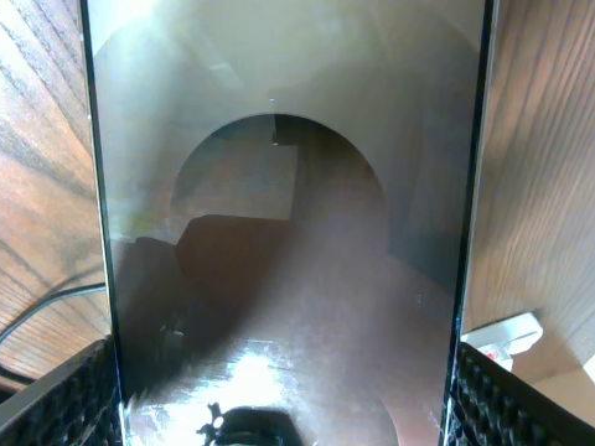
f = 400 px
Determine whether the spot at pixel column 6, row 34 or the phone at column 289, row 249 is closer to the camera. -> It looks like the phone at column 289, row 249 is nearer.
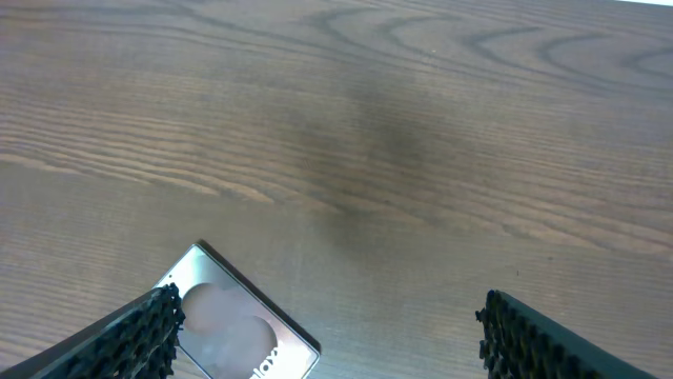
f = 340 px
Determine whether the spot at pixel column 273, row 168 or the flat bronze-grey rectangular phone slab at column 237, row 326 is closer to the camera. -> It looks like the flat bronze-grey rectangular phone slab at column 237, row 326 is nearer.
